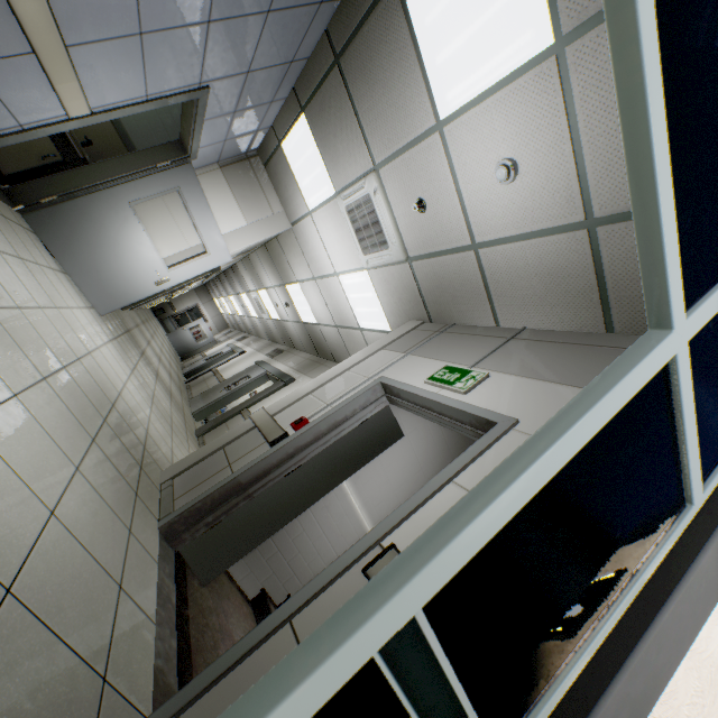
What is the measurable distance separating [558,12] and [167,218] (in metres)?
5.36

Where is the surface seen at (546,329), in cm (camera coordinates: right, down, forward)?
(157, -25, 300)

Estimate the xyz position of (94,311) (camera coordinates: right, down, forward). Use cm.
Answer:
(-373, -67, 507)

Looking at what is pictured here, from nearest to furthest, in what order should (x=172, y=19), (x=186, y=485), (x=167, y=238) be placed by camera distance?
(x=172, y=19) < (x=186, y=485) < (x=167, y=238)

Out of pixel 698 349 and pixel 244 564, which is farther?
pixel 244 564

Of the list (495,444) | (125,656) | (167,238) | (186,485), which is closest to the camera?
(125,656)

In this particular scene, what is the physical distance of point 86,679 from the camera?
124cm

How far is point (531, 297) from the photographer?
2.97m

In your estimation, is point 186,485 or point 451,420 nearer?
point 451,420

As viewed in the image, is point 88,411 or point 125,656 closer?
point 125,656

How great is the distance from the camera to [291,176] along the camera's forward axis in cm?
540

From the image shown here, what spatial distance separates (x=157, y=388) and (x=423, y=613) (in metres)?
6.68

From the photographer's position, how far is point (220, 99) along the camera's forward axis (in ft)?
12.3

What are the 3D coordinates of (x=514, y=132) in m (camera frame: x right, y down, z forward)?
(1.05, -1.52, 2.42)

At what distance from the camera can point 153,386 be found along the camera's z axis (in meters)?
6.01

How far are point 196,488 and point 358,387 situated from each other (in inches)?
64.6

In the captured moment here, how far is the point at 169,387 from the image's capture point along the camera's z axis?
8.02 m

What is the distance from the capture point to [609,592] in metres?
1.11

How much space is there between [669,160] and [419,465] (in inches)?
170

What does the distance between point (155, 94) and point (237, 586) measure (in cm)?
477

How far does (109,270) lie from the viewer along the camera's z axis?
4.87 metres

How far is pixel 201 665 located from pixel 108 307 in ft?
15.5

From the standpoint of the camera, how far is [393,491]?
15.2 feet
